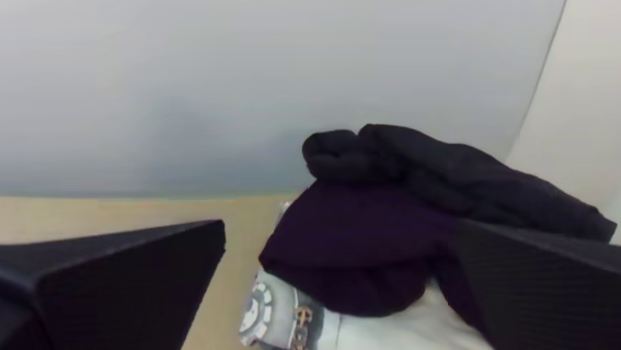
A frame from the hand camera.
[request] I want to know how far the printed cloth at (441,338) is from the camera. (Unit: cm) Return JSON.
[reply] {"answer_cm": 25}
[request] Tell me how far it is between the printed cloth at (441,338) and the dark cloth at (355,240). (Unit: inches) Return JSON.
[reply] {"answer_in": 4}
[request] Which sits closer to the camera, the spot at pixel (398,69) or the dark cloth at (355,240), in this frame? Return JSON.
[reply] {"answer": "dark cloth at (355,240)"}
